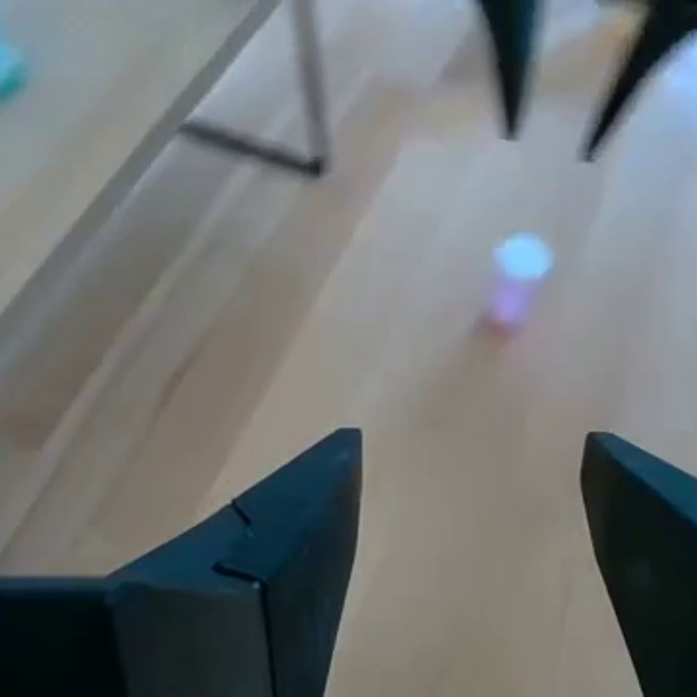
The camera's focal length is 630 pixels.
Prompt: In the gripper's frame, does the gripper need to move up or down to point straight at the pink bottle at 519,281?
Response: down

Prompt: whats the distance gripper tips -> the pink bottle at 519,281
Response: 0.237 m

